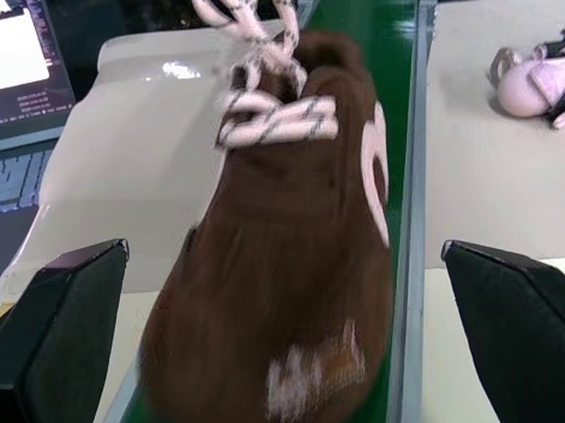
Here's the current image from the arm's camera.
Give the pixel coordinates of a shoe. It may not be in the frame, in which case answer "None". (286,270)
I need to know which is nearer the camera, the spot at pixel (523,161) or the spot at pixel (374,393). It's the spot at pixel (374,393).
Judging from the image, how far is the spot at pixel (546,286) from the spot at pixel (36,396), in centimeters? Approximately 7.7 cm.
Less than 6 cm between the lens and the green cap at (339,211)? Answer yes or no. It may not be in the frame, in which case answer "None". None
